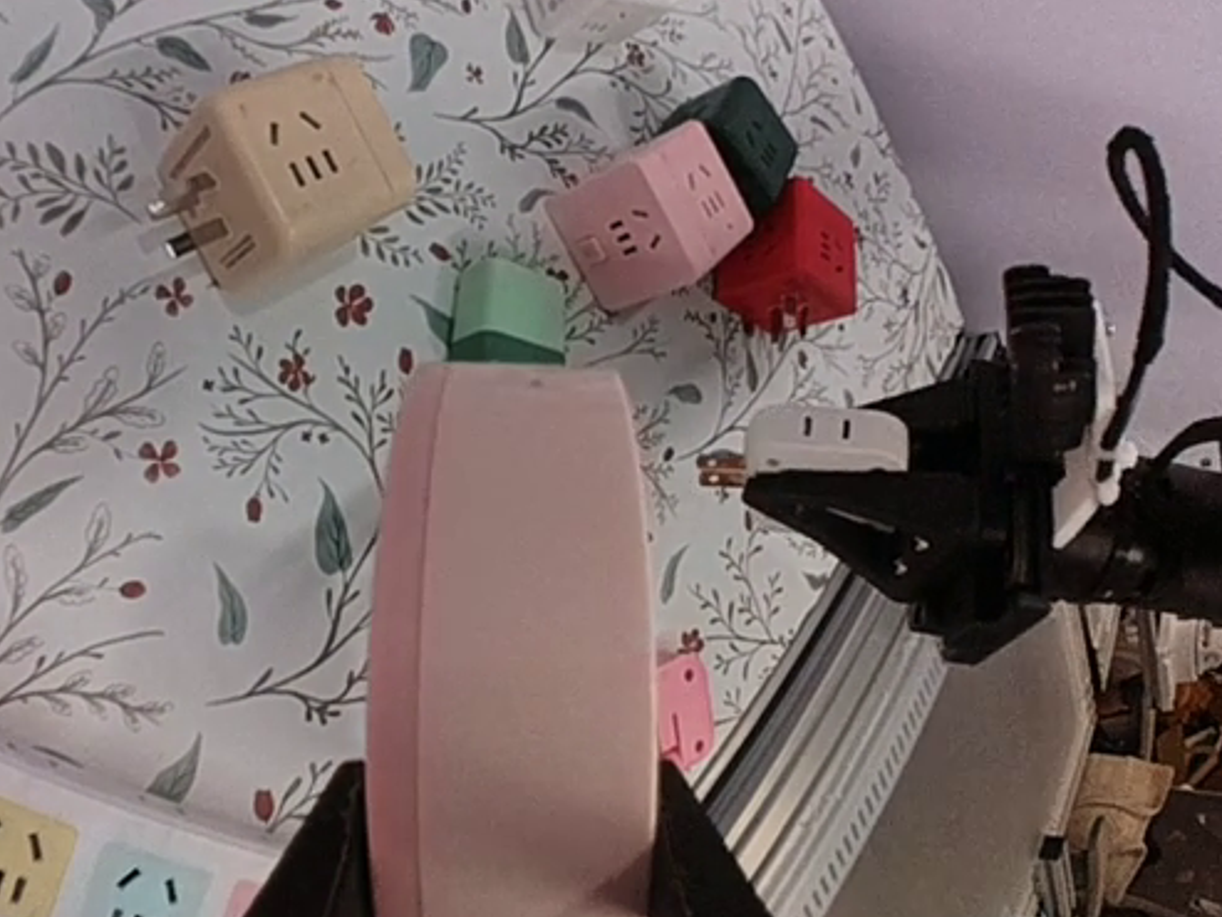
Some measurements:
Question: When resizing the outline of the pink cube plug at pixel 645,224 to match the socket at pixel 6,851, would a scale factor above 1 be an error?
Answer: yes

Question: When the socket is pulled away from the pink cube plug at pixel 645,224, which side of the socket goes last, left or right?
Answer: right

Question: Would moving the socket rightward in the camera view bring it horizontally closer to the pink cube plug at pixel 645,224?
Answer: yes

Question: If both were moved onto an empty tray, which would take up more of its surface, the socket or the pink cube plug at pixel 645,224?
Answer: the pink cube plug

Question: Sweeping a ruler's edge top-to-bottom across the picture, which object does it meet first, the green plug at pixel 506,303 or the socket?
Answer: the green plug

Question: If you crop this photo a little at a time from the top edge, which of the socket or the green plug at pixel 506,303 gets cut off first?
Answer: the green plug

